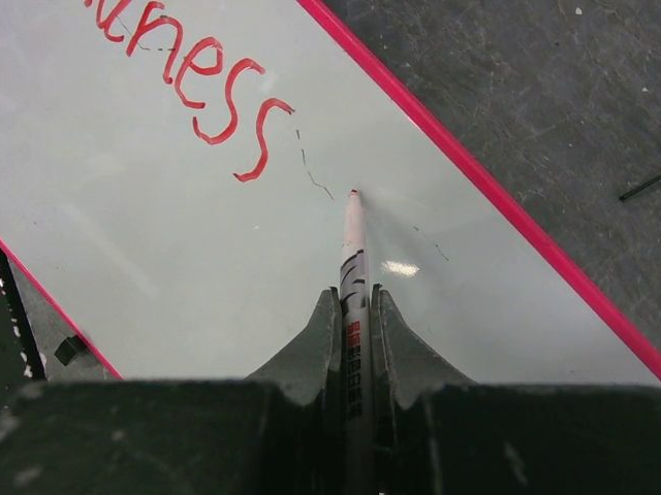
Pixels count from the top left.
Between the marker @ x=351, y=242 and the surface at x=620, y=233, which is at greater depth?
Options: the marker @ x=351, y=242 | the surface at x=620, y=233
the surface at x=620, y=233
I'd like to know the distance between the marker @ x=351, y=242 and the surface at x=36, y=122.
Options: 231 millimetres | 453 millimetres | 118 millimetres
231 millimetres
The surface at x=36, y=122 vs the surface at x=440, y=83, which is nearer the lens?
Options: the surface at x=440, y=83 | the surface at x=36, y=122
the surface at x=36, y=122
At what distance from the camera does the surface at x=341, y=109 appear?
Options: 181 millimetres | 327 millimetres
181 millimetres
What's the range from the camera to the surface at x=601, y=200?
Options: 383 millimetres | 184 millimetres | 42 millimetres | 88 millimetres
383 millimetres
